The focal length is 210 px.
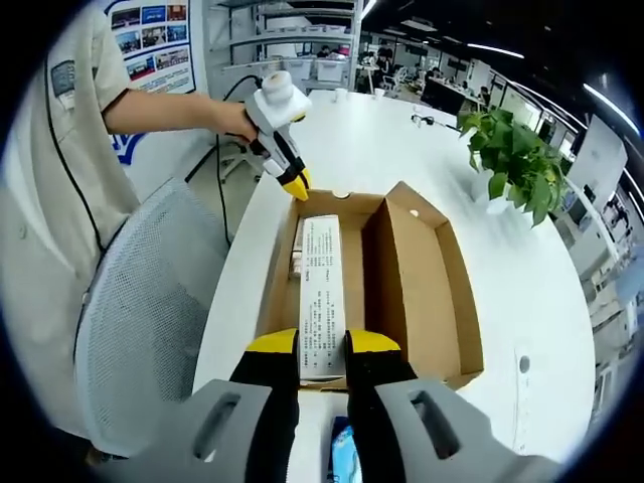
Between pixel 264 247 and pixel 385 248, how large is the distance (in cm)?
21.3

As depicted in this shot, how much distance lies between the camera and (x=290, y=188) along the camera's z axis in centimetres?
32.0

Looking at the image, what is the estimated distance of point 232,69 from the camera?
4.626 feet

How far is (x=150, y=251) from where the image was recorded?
23.2 cm

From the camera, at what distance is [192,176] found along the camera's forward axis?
178.3 cm

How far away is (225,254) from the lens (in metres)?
0.389

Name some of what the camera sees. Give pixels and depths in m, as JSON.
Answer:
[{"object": "white carton", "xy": [322, 293], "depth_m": 0.124}]

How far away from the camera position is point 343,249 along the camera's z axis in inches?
14.96

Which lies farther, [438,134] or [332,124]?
[438,134]

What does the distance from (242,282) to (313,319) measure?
25.2 centimetres

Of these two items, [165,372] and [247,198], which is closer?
[165,372]

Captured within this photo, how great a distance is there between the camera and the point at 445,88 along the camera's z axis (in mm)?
1866

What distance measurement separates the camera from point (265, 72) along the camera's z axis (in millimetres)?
1560

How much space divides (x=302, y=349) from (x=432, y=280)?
0.264m

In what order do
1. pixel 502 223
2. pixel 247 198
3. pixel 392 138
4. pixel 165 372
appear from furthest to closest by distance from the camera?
1. pixel 247 198
2. pixel 392 138
3. pixel 502 223
4. pixel 165 372

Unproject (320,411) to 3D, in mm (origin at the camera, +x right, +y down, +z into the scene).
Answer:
(-4, 230, 212)

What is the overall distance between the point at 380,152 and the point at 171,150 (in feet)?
5.725

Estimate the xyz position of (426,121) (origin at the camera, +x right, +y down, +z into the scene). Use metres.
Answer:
(0.560, -0.633, 0.930)
